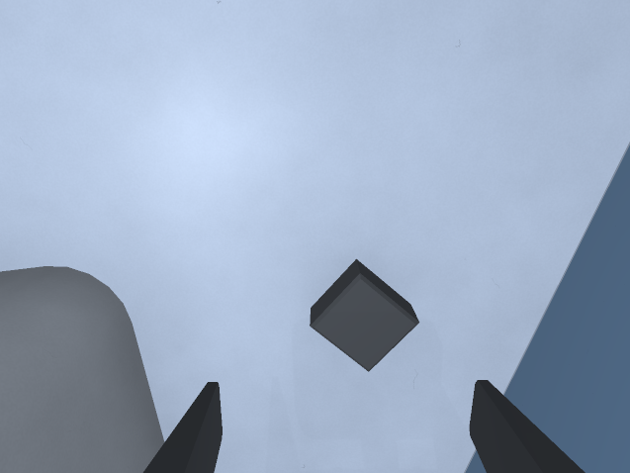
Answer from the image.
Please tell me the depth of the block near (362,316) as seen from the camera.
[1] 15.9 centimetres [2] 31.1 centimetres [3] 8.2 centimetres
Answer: 1
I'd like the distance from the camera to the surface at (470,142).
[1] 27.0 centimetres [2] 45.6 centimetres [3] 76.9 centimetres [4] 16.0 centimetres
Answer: 4
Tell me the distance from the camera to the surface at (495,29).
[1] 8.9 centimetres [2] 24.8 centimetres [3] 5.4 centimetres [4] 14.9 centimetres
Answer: 4
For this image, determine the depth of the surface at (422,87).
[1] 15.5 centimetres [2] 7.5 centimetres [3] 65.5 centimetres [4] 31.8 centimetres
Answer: 1
